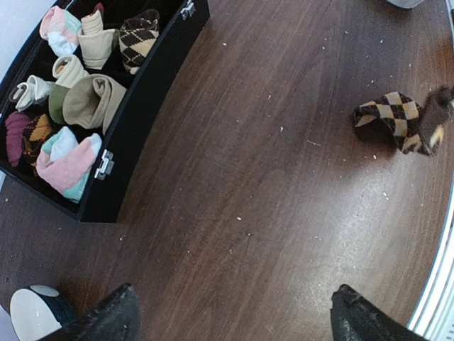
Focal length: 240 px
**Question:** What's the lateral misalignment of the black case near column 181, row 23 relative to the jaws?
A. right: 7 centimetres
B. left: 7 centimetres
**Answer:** B. left: 7 centimetres

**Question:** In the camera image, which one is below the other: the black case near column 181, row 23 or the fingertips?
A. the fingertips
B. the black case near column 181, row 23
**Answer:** A. the fingertips

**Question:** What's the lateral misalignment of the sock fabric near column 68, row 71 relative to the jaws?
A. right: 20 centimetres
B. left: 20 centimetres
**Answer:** B. left: 20 centimetres

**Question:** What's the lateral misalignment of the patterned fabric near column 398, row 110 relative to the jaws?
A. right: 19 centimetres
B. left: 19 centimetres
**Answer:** A. right: 19 centimetres

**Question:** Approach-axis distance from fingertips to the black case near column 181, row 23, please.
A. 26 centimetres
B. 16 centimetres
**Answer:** A. 26 centimetres

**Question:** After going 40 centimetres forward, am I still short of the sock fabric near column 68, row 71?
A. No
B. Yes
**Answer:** A. No

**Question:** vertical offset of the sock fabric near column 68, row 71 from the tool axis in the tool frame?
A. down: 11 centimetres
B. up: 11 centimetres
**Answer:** B. up: 11 centimetres

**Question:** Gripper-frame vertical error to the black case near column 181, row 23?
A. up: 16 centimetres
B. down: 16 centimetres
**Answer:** A. up: 16 centimetres

